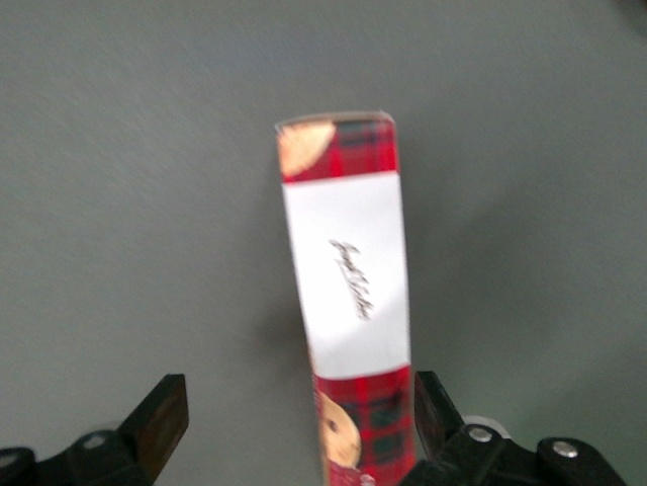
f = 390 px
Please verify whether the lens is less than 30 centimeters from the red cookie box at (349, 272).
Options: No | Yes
Yes
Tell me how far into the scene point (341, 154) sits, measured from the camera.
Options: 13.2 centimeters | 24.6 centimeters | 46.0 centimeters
13.2 centimeters
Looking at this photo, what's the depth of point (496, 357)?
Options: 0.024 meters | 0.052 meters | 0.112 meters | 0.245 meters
0.245 meters
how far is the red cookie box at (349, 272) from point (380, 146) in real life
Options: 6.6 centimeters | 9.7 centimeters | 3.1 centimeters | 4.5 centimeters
4.5 centimeters
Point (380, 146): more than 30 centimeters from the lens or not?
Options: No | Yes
No
